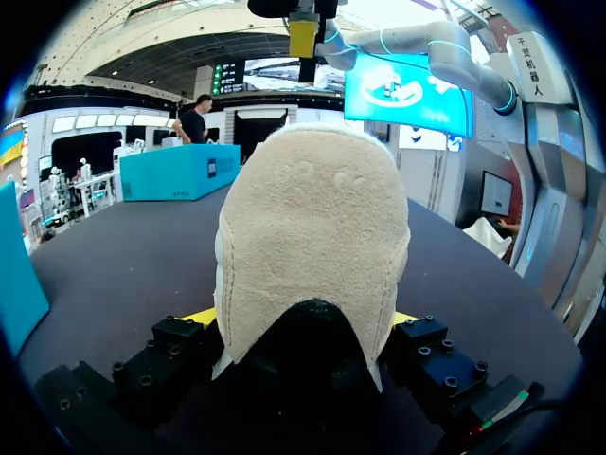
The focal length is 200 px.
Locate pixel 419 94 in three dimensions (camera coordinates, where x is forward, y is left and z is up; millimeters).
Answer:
(1012, -868, 1008)

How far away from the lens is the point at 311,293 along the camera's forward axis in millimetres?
61

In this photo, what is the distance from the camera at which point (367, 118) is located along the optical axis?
1310 mm

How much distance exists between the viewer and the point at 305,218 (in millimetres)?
63

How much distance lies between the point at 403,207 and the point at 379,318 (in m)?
0.04

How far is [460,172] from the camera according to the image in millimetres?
1371

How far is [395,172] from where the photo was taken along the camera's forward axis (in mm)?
65

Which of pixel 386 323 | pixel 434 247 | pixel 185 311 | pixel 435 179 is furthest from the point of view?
pixel 435 179

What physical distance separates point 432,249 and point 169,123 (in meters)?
8.10

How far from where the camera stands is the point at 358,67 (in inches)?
46.12

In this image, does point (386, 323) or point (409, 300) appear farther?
point (409, 300)

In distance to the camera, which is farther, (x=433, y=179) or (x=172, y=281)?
(x=433, y=179)

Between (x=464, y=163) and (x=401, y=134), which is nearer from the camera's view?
(x=464, y=163)

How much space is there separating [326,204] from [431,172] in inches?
165.77

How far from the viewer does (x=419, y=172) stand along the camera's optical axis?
357.8cm

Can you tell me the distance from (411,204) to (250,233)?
1.970 feet

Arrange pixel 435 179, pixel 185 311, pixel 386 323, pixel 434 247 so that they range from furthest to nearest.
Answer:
pixel 435 179
pixel 434 247
pixel 185 311
pixel 386 323

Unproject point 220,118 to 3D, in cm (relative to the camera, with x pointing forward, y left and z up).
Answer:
(530.4, 259.5, 362.4)

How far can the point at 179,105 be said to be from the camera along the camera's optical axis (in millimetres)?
5397

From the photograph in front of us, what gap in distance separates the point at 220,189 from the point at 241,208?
0.57 metres

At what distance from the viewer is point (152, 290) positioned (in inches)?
5.74

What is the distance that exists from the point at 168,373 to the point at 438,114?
165.3cm

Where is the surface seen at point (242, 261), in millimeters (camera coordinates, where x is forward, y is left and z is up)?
(64, 19, -10)
